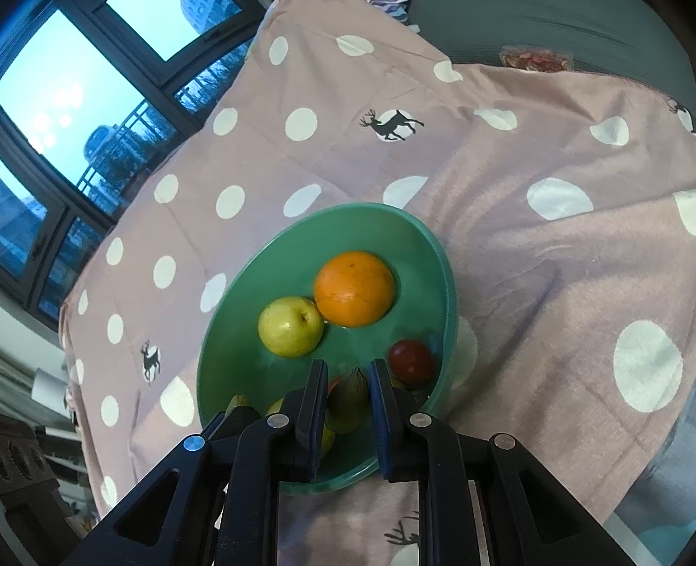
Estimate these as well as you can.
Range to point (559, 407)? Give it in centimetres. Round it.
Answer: It's 12 centimetres away.
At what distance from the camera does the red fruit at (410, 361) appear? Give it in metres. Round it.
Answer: Around 0.17 metres.
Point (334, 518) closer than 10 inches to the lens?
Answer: Yes.
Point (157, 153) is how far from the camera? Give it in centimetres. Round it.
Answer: About 95 centimetres from the camera.
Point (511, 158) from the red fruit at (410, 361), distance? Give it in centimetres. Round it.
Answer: About 26 centimetres.
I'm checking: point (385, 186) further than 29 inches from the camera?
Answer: No.
